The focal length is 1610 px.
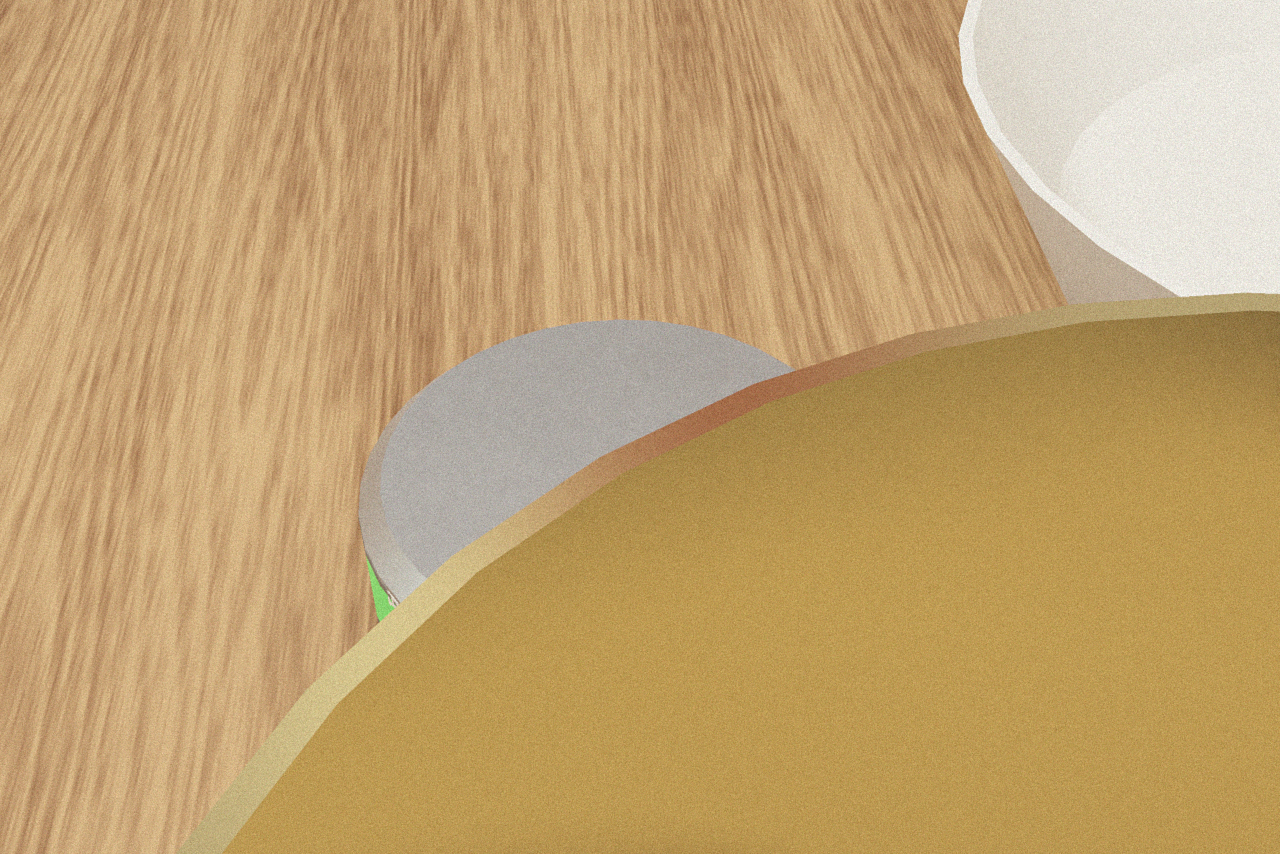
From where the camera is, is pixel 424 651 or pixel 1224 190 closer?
pixel 424 651

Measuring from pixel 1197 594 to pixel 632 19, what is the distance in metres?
0.31

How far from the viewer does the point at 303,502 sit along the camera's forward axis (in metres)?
0.31

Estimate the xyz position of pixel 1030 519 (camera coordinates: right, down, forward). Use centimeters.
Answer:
(4.2, 1.0, 17.4)

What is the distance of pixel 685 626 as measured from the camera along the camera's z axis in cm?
16.1

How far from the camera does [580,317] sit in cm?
35.1

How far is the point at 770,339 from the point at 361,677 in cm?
22.7

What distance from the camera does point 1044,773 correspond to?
0.668ft

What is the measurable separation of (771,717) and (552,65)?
0.955 ft

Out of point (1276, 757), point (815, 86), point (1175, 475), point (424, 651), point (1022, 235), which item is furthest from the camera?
point (815, 86)

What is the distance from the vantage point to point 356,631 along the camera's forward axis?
11.15 inches

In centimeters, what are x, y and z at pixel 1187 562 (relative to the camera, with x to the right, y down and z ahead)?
(6.2, 1.5, 18.1)

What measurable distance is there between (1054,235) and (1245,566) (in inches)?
5.58

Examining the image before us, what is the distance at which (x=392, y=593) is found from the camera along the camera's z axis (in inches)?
9.75

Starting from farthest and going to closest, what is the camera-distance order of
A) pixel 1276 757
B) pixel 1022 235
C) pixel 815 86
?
pixel 815 86
pixel 1022 235
pixel 1276 757

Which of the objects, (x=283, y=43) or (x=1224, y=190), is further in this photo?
(x=283, y=43)

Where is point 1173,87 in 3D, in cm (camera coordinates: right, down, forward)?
(13.7, -8.7, 41.3)

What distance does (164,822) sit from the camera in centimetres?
25.4

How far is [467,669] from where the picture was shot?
13.8cm

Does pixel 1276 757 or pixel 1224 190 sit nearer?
pixel 1276 757

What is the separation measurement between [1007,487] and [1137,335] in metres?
0.02

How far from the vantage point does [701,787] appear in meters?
0.18

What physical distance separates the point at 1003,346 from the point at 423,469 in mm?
128
